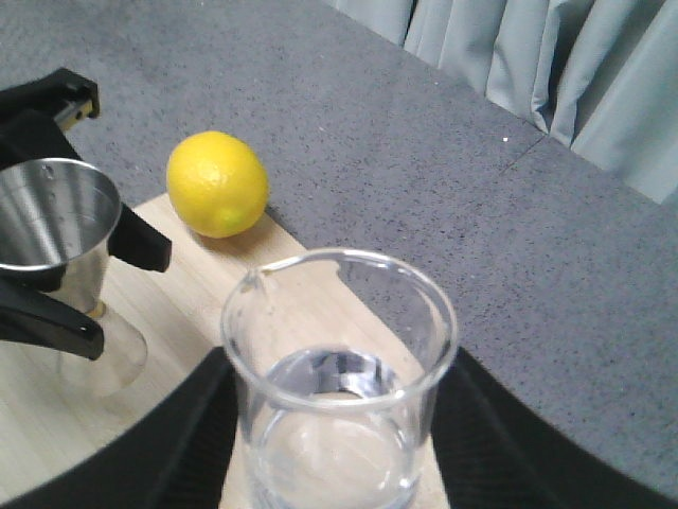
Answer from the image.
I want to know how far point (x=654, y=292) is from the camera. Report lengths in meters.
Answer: 0.438 meters.
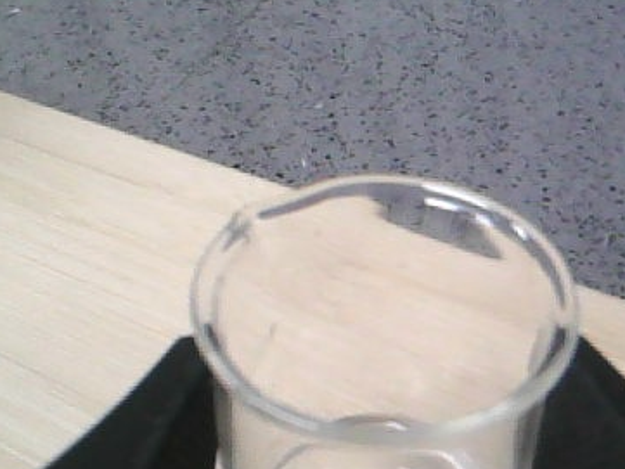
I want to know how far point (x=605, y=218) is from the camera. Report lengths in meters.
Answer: 0.242 meters.
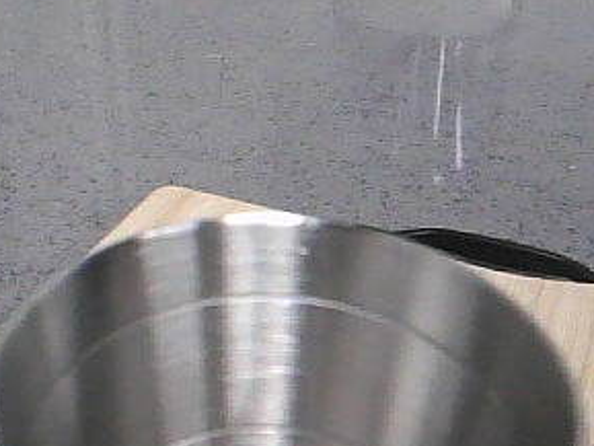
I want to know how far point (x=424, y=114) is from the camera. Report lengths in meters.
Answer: 0.524 meters.
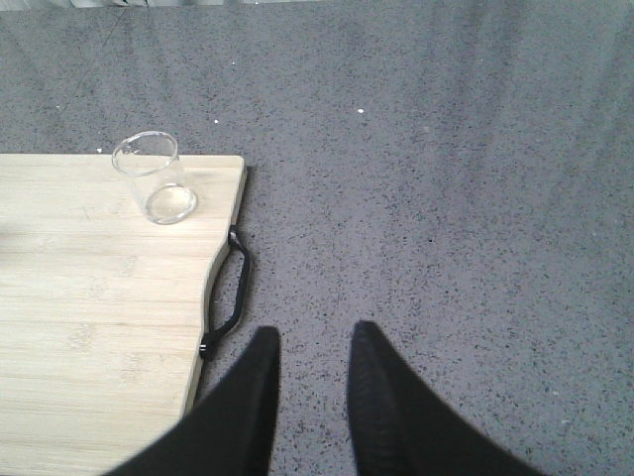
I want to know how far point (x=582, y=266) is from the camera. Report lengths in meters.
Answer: 0.372 meters.
